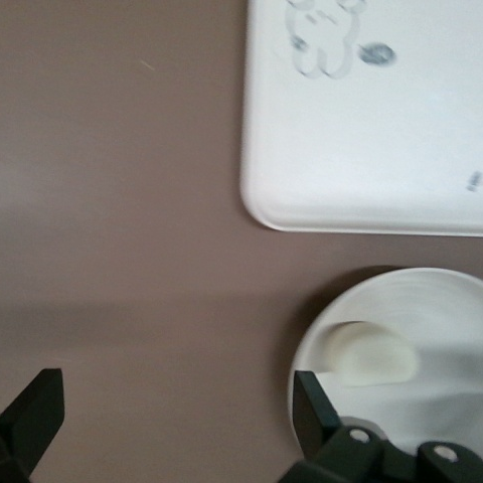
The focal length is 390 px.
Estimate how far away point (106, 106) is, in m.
0.292
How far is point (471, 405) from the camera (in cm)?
33.9
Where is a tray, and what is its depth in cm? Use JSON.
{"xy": [380, 121], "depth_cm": 30.6}
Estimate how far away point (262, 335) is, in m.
0.322
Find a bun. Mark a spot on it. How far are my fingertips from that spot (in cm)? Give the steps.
Where the fingertips would meet: at (177, 393), depth ≈ 16.4 cm
Bun: at (370, 354), depth ≈ 32.3 cm
Ahead = object depth - fingertip depth = 32.3 - 16.4 = 15.9 cm
Right of the fingertips ≈ 15.1 cm
Down from the fingertips ≈ 2.8 cm
Distance = sqrt(ahead^2 + right^2 + down^2) = sqrt(15.9^2 + 15.1^2 + 2.8^2) = 22.1 cm
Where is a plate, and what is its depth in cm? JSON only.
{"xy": [441, 352], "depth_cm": 33.3}
